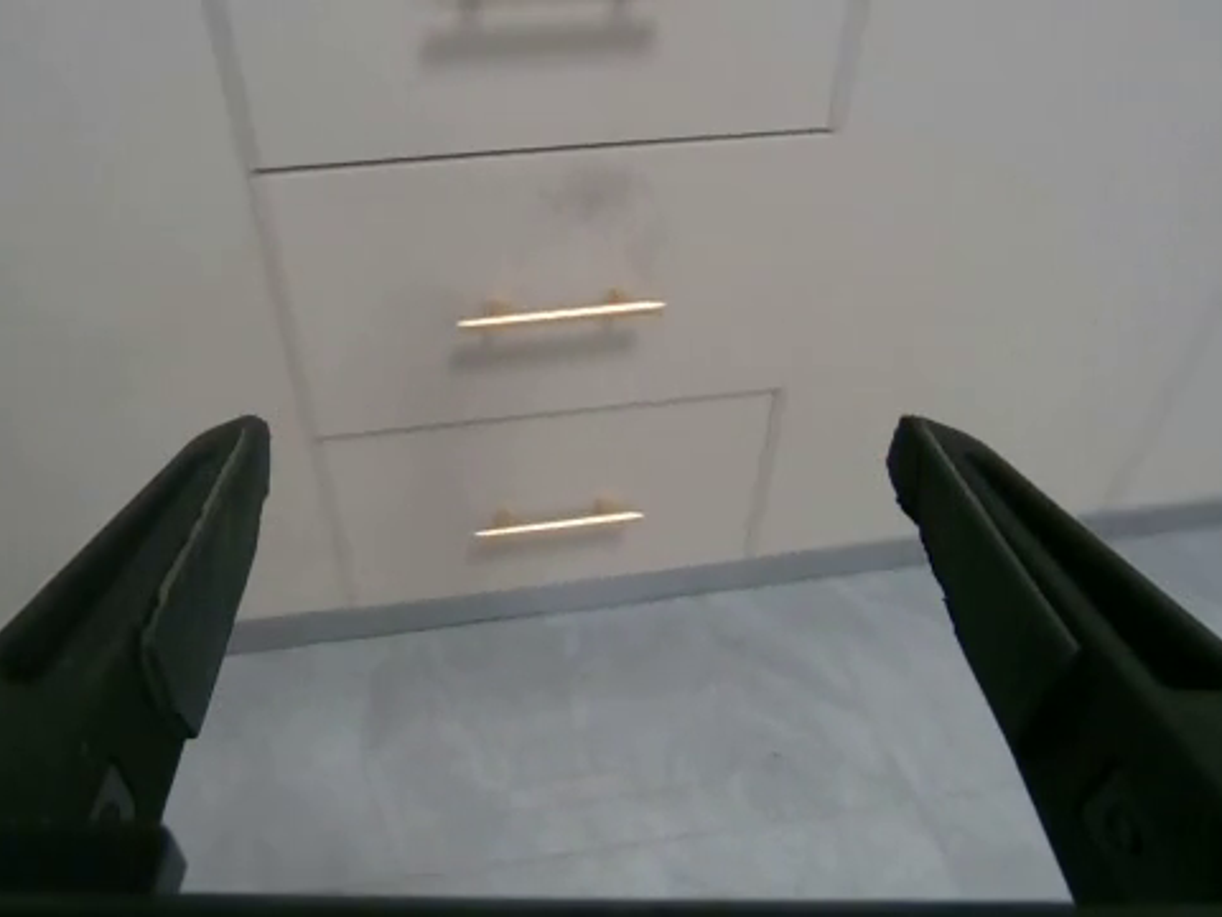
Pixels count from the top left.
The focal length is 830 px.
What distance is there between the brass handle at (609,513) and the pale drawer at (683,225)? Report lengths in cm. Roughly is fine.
30
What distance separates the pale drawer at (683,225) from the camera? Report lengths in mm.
623
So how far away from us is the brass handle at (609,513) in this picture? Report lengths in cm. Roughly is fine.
81
